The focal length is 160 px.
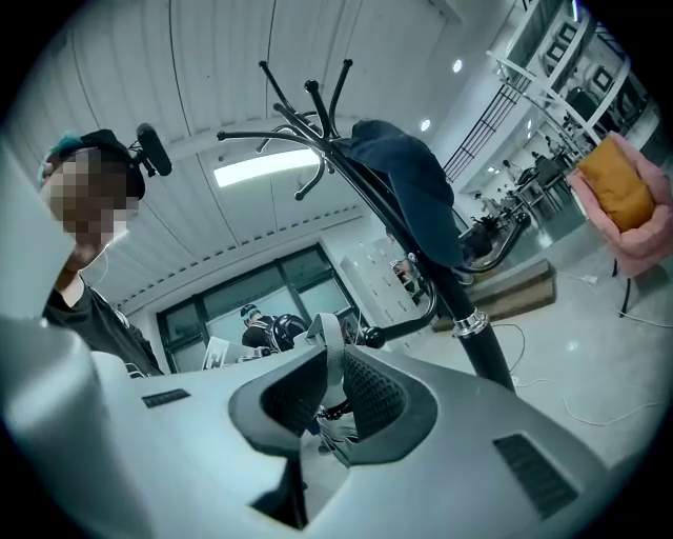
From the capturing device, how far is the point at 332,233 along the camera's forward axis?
3118 millimetres

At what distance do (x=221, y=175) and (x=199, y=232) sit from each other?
45.07 inches

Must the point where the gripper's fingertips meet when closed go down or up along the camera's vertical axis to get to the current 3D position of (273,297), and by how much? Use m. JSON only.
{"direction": "down", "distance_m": 0.471}

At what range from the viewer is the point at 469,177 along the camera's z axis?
4601mm

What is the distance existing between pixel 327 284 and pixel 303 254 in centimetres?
81.5

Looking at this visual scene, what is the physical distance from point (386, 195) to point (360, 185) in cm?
4.7

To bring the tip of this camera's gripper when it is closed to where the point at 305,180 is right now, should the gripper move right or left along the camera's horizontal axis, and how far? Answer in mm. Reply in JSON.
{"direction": "left", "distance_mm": 371}

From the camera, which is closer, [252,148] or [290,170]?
[252,148]

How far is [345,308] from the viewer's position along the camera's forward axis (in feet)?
9.60

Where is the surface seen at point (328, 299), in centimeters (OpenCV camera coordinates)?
(-14.6, 58.0, 294.5)

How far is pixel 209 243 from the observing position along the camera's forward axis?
200.9cm

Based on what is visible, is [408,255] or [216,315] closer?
[408,255]

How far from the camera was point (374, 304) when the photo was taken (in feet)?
7.66

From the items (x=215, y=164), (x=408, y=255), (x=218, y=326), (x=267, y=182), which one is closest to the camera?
(x=408, y=255)

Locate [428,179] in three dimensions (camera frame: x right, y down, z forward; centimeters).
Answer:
(9.9, -9.5, 14.3)

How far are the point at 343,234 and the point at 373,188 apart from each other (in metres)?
3.01

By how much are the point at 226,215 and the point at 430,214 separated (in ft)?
7.78

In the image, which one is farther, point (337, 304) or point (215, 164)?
point (337, 304)

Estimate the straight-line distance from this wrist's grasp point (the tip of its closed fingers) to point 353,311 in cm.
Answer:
295.1

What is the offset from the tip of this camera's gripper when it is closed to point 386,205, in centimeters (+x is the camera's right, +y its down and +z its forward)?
(7.5, -13.8, 9.6)

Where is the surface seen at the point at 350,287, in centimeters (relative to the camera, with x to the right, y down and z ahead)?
(25.8, 34.8, 283.5)

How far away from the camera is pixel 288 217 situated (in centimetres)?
257.3

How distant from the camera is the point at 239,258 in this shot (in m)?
2.46

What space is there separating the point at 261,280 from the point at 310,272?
96.4 centimetres

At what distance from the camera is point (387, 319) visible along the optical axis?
219.6 cm

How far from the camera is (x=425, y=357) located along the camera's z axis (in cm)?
175.7

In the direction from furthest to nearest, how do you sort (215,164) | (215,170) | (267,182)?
(267,182), (215,164), (215,170)
